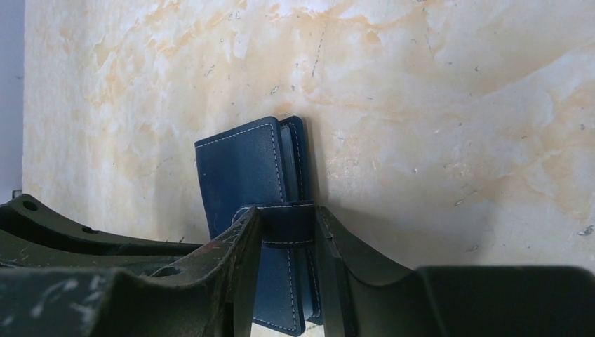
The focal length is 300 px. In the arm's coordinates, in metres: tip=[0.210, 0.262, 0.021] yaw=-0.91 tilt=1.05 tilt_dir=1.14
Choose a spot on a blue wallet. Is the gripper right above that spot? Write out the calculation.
Blue wallet: at (252, 157)
Where the gripper would land: (289, 212)
Offset right in the picture ≈ -0.020 m
Offset up in the picture ≈ 0.027 m
Picture right, in the arm's axes = (cos(yaw), sin(yaw)) = (cos(-0.91), sin(-0.91)) = (0.614, -0.790)
Picture up, in the arm's axes = (-sin(yaw), cos(yaw)) = (0.790, 0.614)
Move = offset right × picture right + offset up × picture up = -0.020 × (0.614, -0.790) + 0.027 × (0.790, 0.614) = (0.009, 0.032) m
New position = tip + move = (0.210, 0.262) + (0.009, 0.032) = (0.219, 0.294) m
Distance to move = √(0.009² + 0.032²) = 0.033 m
Lined up (within 0.02 m)? 0.033 ≥ 0.02, so no
